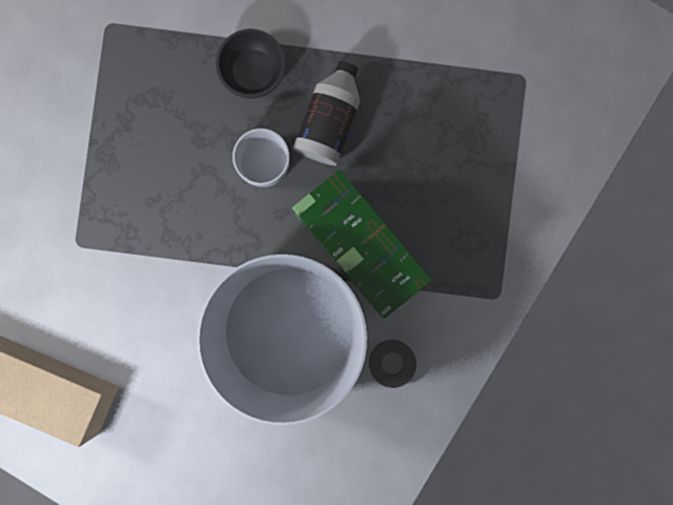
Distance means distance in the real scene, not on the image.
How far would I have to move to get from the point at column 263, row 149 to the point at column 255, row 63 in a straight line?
12.5 centimetres
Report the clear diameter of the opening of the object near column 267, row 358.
20.2 centimetres
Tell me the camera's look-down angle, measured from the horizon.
88 degrees
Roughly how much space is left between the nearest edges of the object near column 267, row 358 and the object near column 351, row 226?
1.1 centimetres
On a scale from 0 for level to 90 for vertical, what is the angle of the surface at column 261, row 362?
0 degrees
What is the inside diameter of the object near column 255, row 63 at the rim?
8.8 centimetres
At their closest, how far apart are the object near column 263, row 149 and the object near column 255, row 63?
4.8 centimetres
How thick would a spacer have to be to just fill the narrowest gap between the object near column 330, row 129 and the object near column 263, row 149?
0.7 centimetres
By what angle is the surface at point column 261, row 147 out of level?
0 degrees
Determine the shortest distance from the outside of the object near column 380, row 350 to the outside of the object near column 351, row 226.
3.6 centimetres
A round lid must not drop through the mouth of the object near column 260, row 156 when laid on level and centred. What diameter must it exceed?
7.2 centimetres
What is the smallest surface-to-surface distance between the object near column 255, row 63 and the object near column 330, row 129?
4.8 centimetres
